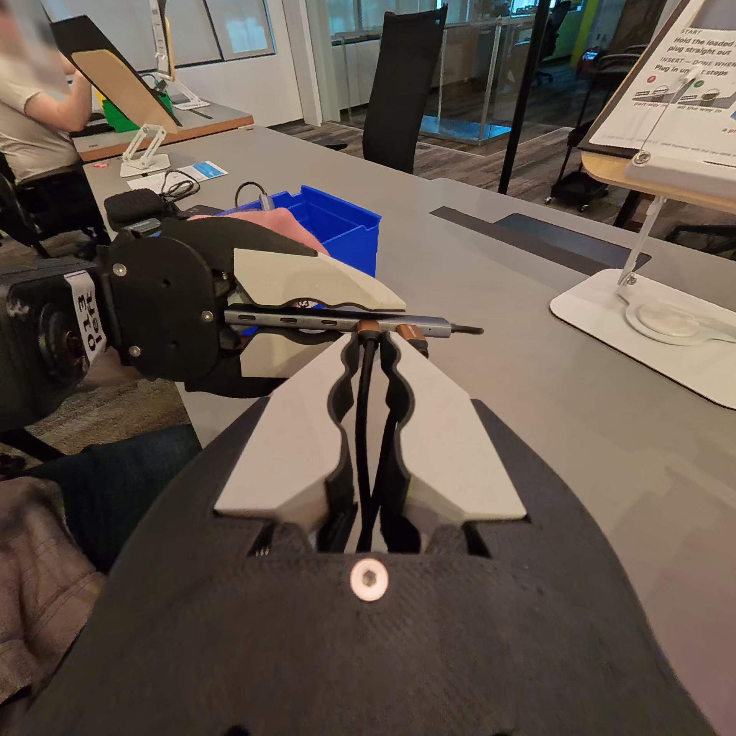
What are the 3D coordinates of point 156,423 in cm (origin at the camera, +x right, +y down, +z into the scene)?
(-82.6, 21.5, 120.6)

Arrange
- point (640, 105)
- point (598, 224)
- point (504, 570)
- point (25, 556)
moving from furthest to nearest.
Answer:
point (598, 224)
point (640, 105)
point (25, 556)
point (504, 570)

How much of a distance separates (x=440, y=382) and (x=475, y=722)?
75 millimetres

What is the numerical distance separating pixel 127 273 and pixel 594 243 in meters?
0.66

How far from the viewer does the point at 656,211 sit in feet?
1.11

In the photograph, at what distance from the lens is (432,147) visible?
3.39 meters

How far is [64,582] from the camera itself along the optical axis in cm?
24.7

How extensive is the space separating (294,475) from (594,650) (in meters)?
0.06

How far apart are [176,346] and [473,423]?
0.513ft

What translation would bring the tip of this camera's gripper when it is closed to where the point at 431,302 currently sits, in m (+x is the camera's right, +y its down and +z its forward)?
(0.094, -0.084, 0.311)

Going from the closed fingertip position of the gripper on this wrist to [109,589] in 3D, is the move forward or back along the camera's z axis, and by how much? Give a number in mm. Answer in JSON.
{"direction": "back", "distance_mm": 101}

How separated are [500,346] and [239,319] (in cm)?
32.6

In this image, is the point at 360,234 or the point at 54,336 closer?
the point at 54,336

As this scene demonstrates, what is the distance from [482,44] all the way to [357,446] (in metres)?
5.78

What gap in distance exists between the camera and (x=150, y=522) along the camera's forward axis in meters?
0.06

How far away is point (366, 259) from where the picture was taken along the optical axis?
1.520ft

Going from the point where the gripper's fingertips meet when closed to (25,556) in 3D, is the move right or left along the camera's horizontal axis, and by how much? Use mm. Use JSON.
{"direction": "left", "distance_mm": 273}

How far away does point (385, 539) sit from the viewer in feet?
0.82

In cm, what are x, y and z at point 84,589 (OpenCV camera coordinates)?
(-22.9, 17.9, 25.0)

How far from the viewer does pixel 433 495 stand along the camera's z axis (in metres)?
0.07

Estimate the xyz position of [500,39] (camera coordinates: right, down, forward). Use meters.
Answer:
(1.196, -2.965, 2.788)

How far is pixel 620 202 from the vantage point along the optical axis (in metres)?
2.13

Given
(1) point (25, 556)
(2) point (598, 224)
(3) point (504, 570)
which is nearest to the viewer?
(3) point (504, 570)

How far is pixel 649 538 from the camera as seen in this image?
24.1cm

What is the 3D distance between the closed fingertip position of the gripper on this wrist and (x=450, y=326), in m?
0.05

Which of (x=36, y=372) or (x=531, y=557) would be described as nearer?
(x=531, y=557)

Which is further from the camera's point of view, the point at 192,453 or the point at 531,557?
the point at 192,453
